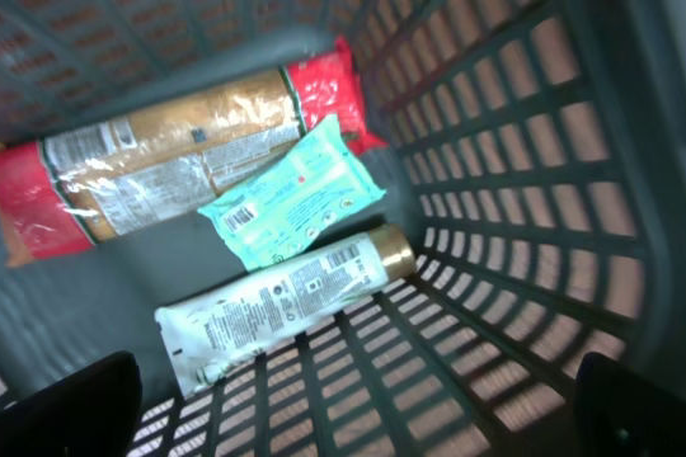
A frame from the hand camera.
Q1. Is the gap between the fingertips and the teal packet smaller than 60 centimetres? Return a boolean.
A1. true

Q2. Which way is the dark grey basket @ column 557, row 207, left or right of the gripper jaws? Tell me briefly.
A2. The dark grey basket? right.

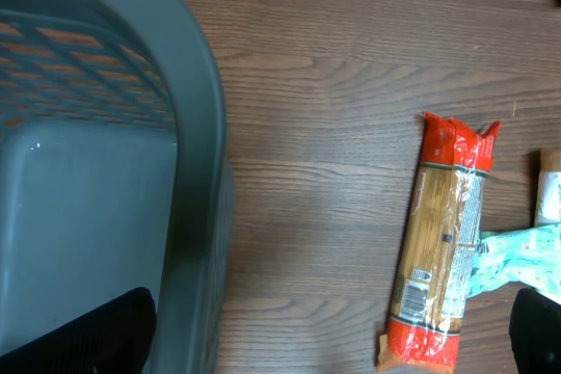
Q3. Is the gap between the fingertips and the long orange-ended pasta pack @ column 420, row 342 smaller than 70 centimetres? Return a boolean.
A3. true

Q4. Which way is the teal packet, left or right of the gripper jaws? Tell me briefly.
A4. The teal packet? right.

